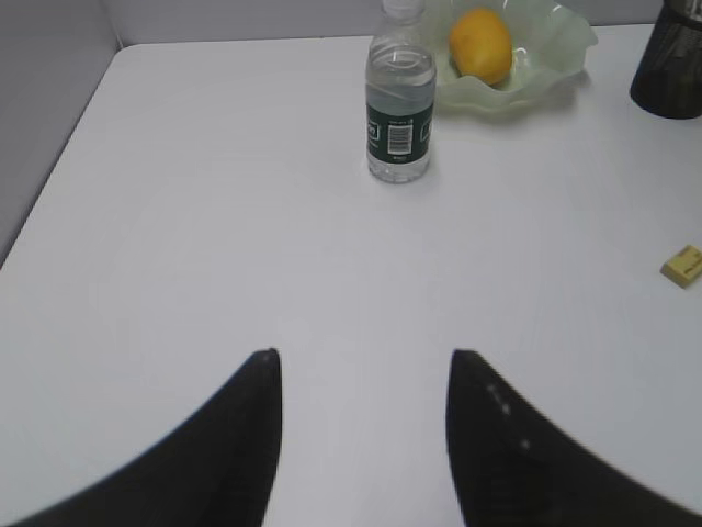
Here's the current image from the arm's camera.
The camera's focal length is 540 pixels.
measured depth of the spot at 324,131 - 22.1 in
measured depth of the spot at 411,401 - 14.2 in
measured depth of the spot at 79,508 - 2.5 in
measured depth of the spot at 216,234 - 18.5 in
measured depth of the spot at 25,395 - 14.7 in
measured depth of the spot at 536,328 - 15.5 in
